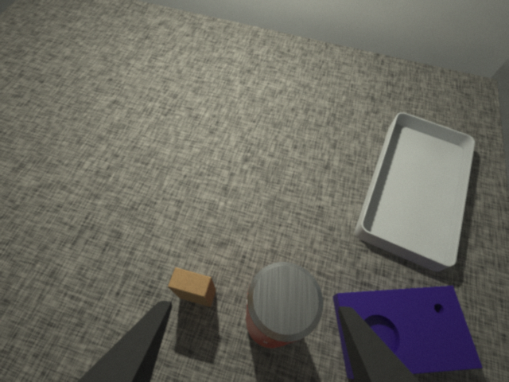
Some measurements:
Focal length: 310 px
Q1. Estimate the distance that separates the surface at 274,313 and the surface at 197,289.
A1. 101 mm.

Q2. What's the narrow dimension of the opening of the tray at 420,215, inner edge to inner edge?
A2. 104 mm.

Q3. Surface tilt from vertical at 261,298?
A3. 90 deg.

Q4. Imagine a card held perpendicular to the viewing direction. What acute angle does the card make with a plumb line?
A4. 62 deg.

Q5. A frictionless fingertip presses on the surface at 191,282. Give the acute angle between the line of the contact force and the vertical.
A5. 0 deg.

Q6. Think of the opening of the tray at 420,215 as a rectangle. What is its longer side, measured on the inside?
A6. 197 mm.

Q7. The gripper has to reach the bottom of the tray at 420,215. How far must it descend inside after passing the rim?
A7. 23 mm.

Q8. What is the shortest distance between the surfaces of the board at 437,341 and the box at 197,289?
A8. 128 mm.

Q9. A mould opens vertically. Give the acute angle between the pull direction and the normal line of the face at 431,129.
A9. 90 deg.

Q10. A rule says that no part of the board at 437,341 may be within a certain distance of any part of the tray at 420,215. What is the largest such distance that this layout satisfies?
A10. 20 mm.

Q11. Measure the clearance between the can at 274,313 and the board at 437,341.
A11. 44 mm.

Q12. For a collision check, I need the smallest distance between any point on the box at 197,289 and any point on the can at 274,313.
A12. 39 mm.

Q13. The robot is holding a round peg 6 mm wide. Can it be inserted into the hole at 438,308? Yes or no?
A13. Yes.

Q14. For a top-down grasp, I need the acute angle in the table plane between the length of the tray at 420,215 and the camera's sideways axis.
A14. 65 deg.

